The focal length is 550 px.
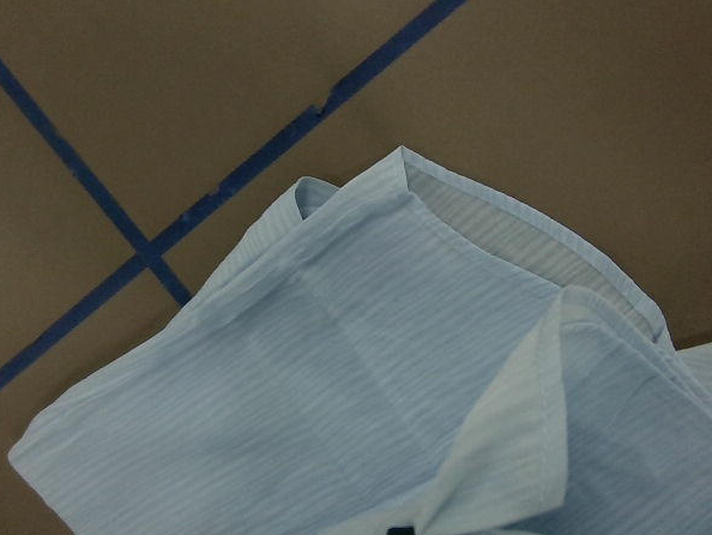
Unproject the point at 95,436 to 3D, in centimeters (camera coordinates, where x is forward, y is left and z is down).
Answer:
(33.3, 15.4, 10.0)

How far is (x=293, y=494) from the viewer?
320 mm

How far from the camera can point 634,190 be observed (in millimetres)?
266

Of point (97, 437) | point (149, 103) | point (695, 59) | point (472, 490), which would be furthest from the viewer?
point (97, 437)

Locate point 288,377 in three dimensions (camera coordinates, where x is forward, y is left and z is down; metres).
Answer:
(0.307, 0.037, 0.061)

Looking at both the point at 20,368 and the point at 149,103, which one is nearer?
the point at 149,103

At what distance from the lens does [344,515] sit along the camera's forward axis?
317 mm

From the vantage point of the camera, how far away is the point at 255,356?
0.309 metres

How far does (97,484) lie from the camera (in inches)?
13.41

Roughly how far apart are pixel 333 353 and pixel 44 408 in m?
0.184

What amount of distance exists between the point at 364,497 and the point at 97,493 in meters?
0.165

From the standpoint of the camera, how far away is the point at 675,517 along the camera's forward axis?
0.716ft

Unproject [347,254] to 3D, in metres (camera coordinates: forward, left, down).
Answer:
(0.284, 0.005, -0.006)

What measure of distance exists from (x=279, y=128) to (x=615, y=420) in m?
0.205

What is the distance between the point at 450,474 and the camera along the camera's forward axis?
0.162 m

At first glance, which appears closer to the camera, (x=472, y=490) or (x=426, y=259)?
(x=472, y=490)

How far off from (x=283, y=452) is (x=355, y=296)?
0.102 meters

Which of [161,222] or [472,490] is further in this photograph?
[161,222]

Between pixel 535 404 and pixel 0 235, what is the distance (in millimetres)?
306

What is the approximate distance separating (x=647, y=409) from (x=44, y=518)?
0.353 metres

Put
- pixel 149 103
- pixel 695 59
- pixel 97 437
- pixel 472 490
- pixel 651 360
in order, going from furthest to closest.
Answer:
pixel 97 437
pixel 149 103
pixel 695 59
pixel 651 360
pixel 472 490

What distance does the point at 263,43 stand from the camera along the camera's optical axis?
281 millimetres

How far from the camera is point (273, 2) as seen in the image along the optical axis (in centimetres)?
27.6
